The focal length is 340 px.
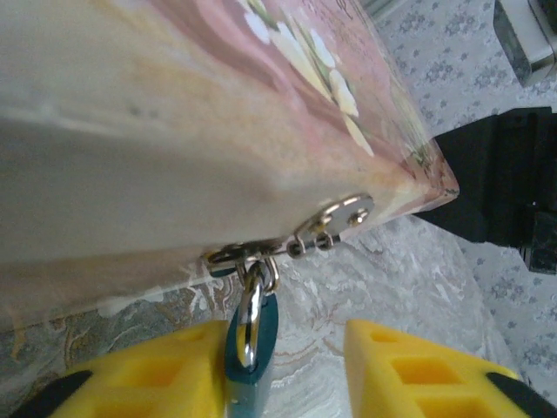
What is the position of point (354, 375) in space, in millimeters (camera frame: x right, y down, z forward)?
(18, 41, 83)

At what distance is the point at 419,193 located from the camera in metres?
0.095

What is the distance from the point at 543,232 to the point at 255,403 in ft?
0.402

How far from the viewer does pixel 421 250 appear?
0.384 metres

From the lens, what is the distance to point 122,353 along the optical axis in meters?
0.071

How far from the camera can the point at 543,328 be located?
55.9 centimetres

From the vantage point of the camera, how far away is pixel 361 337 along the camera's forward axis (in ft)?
0.254

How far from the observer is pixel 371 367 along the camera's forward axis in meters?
0.067

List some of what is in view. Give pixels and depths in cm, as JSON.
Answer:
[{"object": "shiny hasp", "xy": [335, 218], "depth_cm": 6.9}, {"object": "teal padlock", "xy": [252, 344], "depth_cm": 7.5}]

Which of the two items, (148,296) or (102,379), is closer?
(102,379)

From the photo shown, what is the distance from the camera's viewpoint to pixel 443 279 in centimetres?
40.6

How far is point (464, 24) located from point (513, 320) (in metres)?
0.530

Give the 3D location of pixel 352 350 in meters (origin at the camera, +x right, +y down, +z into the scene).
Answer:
(0.017, 0.035, 0.085)

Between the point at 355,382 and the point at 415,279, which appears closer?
the point at 355,382

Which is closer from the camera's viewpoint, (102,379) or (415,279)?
(102,379)

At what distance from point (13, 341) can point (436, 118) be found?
698mm

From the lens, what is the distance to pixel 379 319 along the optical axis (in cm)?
23.3

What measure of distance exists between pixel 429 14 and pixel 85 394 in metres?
0.778
